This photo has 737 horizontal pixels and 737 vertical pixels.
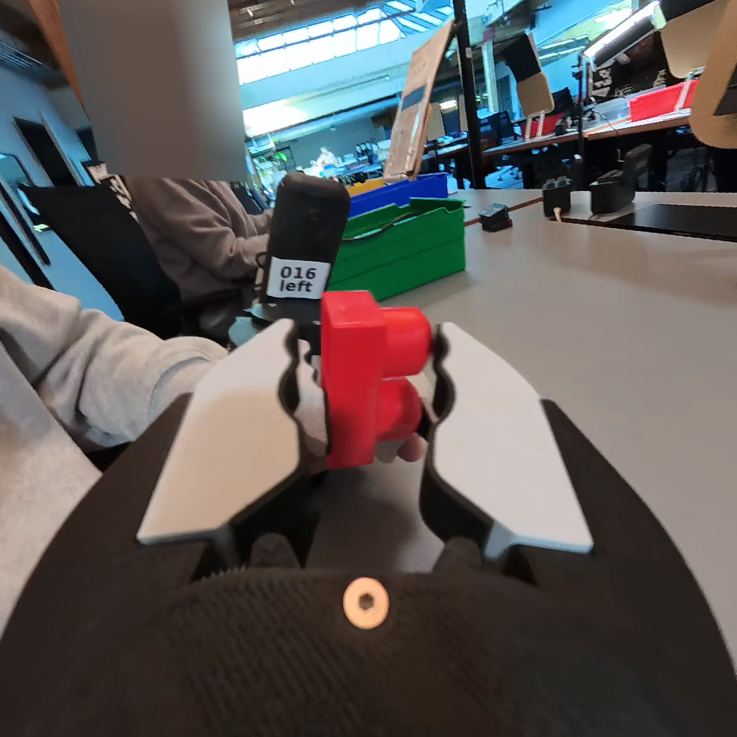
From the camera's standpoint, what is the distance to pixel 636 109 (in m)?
1.796

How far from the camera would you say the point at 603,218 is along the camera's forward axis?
1.977ft

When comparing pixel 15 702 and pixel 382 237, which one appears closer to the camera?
pixel 15 702

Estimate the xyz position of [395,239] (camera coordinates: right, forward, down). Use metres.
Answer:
(0.037, 0.513, -0.185)

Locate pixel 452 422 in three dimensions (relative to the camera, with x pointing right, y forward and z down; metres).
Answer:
(0.019, 0.087, 0.012)

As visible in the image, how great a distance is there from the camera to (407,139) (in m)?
1.232

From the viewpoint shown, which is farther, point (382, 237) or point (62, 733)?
point (382, 237)

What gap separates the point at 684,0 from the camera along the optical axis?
1.352 metres

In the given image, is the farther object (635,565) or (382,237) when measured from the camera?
(382,237)

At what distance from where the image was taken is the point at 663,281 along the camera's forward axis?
380 millimetres

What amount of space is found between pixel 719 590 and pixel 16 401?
1.477ft

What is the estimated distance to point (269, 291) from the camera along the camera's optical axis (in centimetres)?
25.0

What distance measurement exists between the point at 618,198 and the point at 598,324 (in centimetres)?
40.4

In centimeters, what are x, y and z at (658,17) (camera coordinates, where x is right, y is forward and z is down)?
(129.4, 156.5, -157.8)

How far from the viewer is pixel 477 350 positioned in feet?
0.365

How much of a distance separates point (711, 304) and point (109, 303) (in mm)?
4580

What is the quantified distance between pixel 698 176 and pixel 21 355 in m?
2.363

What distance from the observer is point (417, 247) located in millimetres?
529

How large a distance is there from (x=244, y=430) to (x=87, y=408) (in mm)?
348

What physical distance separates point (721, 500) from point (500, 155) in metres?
3.342

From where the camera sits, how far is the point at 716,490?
191 millimetres
